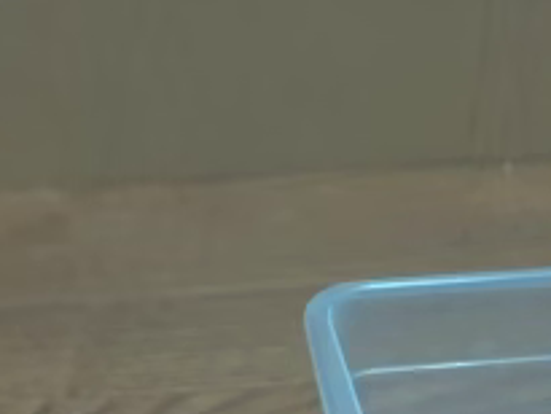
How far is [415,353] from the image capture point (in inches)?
11.74

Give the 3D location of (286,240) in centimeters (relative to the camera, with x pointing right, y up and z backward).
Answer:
(0.6, -2.1, -53.8)

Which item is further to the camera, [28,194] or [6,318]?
[28,194]

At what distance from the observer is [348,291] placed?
285 mm

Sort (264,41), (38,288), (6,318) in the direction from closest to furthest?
(6,318) → (38,288) → (264,41)

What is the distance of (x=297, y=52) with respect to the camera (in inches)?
23.43

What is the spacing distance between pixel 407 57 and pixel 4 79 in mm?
269

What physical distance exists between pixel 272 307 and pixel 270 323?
0.059 ft

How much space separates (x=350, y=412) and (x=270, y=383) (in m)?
0.18

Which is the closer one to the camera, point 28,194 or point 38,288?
point 38,288

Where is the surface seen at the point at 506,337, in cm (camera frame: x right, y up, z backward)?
(7.9, -4.5, -30.3)

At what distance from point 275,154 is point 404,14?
12.5 centimetres

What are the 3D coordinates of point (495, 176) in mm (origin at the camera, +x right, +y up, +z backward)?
(152, 20, -630)

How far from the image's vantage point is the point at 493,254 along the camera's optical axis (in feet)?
1.72

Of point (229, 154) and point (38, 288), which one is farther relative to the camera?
point (229, 154)

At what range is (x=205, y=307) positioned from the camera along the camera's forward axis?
467 millimetres

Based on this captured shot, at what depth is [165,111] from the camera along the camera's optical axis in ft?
1.97

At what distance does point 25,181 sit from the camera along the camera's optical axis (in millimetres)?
606

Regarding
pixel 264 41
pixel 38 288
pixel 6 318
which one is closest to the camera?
pixel 6 318

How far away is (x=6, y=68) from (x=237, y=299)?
9.15 inches

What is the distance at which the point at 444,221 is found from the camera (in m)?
0.56

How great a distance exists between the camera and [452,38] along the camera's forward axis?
0.61 m

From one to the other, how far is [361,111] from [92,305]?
0.818ft
